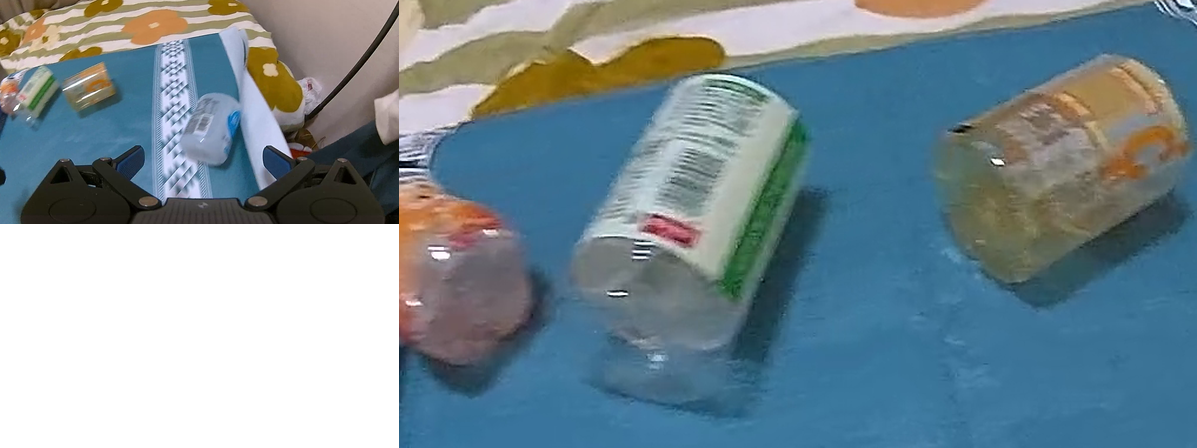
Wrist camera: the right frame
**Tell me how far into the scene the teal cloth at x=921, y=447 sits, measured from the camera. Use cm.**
28.3 cm.

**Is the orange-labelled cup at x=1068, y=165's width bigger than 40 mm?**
Yes.

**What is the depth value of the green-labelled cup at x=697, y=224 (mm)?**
270 mm.

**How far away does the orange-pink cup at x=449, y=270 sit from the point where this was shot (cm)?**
27.6 cm.

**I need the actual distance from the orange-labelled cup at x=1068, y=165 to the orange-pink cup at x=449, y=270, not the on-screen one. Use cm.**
21.3 cm.

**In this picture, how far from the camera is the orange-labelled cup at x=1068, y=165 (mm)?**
281 mm.

